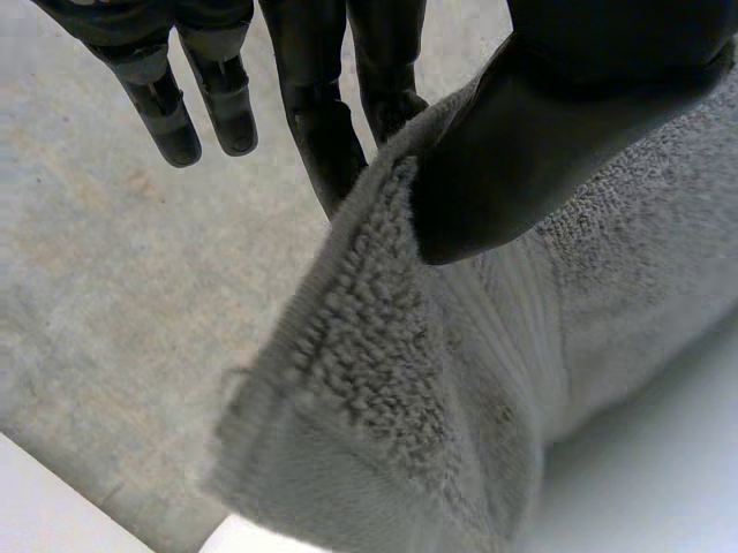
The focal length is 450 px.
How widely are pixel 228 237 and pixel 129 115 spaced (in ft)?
0.661

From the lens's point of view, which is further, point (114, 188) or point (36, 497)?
point (114, 188)

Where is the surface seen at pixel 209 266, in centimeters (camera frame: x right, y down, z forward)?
(-22.2, -1.9, 62.5)

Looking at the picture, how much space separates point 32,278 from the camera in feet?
1.798

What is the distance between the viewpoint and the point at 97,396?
572mm

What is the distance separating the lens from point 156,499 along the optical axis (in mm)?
596

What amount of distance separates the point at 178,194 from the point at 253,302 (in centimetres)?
17.9

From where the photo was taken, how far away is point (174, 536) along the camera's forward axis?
1.978 ft

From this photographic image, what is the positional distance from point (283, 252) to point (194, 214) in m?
0.132

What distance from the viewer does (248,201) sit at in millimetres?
646

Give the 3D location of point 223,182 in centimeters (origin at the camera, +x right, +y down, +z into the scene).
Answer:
(-20.6, -13.7, 63.4)

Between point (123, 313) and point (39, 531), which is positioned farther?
point (123, 313)

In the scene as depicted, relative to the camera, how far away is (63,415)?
559 millimetres

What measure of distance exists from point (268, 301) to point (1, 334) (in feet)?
1.043

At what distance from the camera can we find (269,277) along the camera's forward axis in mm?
656

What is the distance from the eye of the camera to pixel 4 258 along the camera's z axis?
0.538 metres

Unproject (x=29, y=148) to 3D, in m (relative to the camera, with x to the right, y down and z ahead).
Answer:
(-0.416, -0.162, 0.548)

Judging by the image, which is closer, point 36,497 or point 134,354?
point 36,497

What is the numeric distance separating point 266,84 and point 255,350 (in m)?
0.388

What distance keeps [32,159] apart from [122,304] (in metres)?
0.205

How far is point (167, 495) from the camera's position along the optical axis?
601 millimetres
